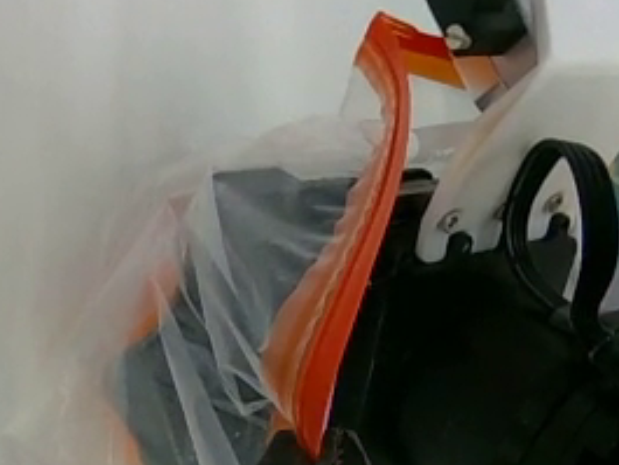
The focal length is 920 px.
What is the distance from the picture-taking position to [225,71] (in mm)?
387

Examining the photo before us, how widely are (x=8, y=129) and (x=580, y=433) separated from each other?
0.738 feet

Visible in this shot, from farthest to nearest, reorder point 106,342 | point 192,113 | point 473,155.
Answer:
1. point 192,113
2. point 106,342
3. point 473,155

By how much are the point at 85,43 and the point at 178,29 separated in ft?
0.143

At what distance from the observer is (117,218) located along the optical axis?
1.109ft

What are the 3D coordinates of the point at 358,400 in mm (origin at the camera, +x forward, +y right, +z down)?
(210, 11, 39)

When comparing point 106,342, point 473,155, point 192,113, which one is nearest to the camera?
point 473,155

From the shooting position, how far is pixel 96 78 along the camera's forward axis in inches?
13.72

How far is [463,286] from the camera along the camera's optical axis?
0.712 ft

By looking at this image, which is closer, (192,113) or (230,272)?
(230,272)

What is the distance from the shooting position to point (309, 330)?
0.504 feet

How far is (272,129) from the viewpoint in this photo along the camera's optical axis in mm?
390

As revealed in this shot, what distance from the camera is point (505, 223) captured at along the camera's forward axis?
21.3cm

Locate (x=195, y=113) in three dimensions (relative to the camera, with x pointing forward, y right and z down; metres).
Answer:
(0.372, -0.046, -0.047)

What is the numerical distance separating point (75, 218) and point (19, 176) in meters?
0.024

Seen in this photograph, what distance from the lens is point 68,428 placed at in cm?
30.5

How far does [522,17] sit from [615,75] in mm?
23

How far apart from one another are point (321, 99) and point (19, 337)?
7.05 inches

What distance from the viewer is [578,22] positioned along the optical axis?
190 millimetres

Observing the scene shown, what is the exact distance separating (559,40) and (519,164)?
0.030 meters

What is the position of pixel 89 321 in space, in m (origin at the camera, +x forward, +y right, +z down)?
(0.320, -0.077, 0.031)

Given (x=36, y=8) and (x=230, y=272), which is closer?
(x=230, y=272)
